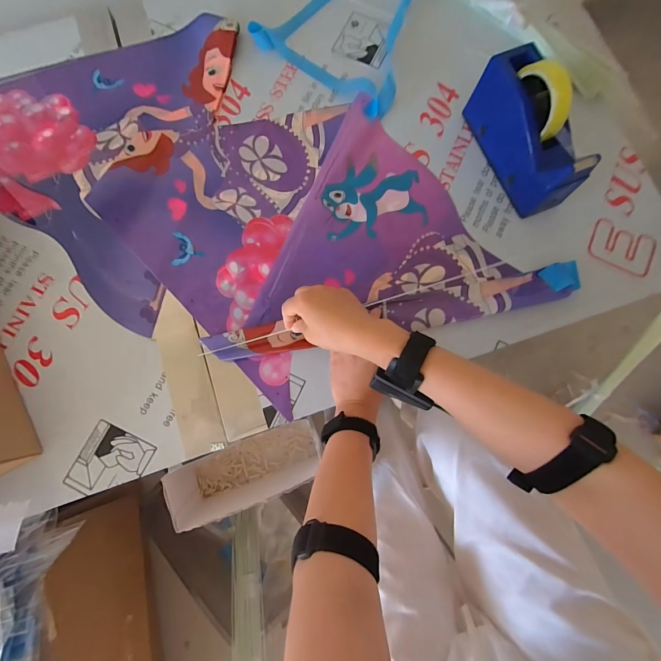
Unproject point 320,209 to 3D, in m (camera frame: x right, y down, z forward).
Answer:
(-0.015, -0.183, 0.485)

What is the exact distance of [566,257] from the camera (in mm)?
471

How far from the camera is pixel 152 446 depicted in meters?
0.43

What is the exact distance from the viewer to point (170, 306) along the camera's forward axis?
46.7 centimetres

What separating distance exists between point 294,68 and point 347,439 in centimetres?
60.6

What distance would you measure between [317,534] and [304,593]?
3.8cm

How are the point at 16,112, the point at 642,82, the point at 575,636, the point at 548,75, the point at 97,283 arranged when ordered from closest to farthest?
the point at 575,636
the point at 548,75
the point at 97,283
the point at 16,112
the point at 642,82

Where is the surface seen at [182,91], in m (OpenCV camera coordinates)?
(-0.246, -0.395, 0.529)

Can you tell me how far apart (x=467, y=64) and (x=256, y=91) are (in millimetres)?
363

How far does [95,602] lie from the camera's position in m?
0.61

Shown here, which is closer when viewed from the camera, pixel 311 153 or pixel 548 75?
pixel 548 75

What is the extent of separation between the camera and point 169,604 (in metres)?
0.81

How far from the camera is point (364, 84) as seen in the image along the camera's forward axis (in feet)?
1.70

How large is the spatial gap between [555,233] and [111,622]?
1070mm

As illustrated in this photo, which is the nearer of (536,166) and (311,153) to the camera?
(536,166)

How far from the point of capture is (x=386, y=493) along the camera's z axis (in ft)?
1.33

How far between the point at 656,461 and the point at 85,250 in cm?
140.2

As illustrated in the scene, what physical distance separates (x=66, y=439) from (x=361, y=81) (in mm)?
706

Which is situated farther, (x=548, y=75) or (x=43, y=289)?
(x=43, y=289)

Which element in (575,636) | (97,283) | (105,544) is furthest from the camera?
(105,544)

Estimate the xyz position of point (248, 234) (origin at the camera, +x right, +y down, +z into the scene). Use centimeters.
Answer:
(-12.4, -14.6, 48.6)

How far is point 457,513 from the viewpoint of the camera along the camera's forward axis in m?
0.38

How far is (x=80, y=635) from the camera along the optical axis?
1.887 feet
